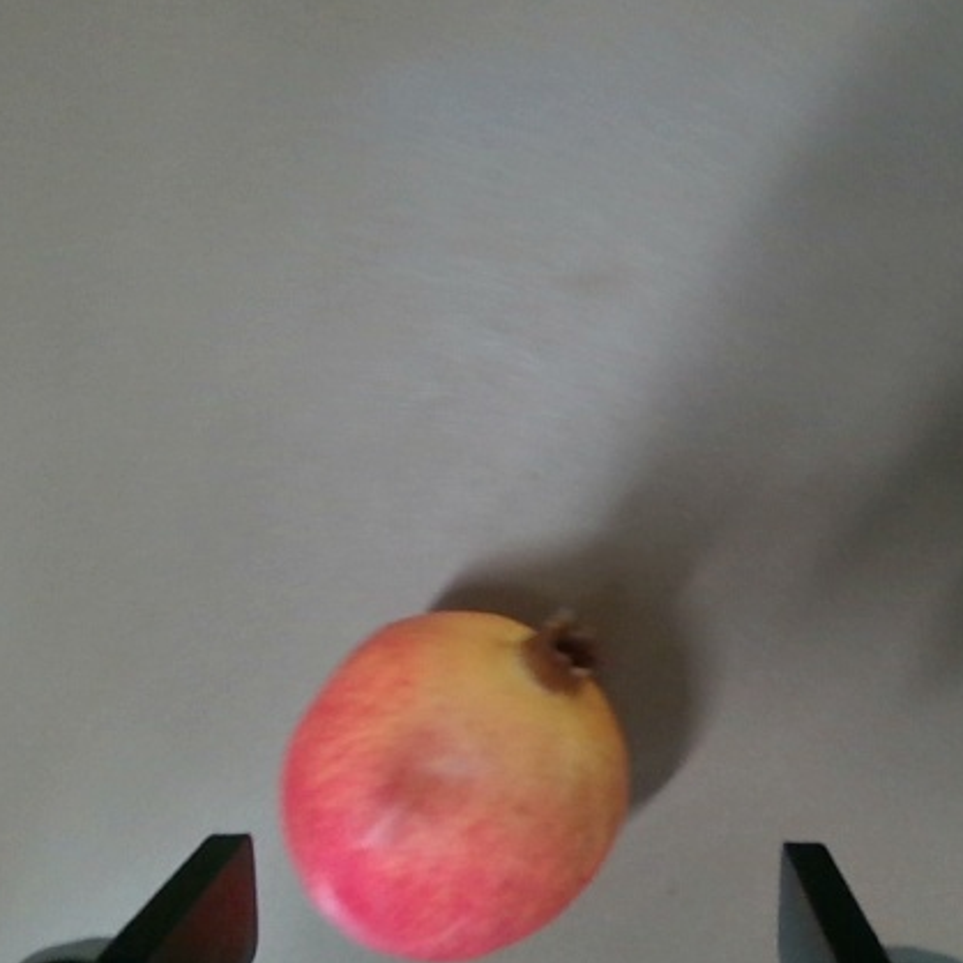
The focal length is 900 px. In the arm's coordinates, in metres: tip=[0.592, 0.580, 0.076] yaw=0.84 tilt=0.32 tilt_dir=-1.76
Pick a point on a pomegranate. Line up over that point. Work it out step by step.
Pomegranate: pixel (457, 784)
Spot straight below the gripper: (548, 815)
Offset right in the picture ≈ -0.017 m
Offset up in the picture ≈ 0.008 m
Picture right, in the arm's axes = (cos(yaw), sin(yaw)) = (cos(0.84), sin(0.84)) = (0.667, 0.745)
Picture up, in the arm's axes = (-sin(yaw), cos(yaw)) = (-0.745, 0.667)
Move = offset right × picture right + offset up × picture up = -0.017 × (0.667, 0.745) + 0.008 × (-0.745, 0.667) = (-0.017, -0.007) m
Target = tip + move = (0.592, 0.580) + (-0.017, -0.007) = (0.575, 0.573) m
Distance to move = √((-0.017)² + (-0.007)²) = 0.018 m
Lined up already (within 0.02 m)? 0.018 < 0.02, so yes
